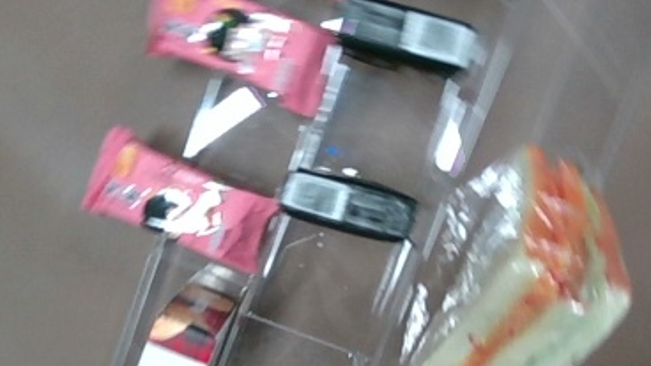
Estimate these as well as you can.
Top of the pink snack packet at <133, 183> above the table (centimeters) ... 6.9
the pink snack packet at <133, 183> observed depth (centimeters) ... 44.5
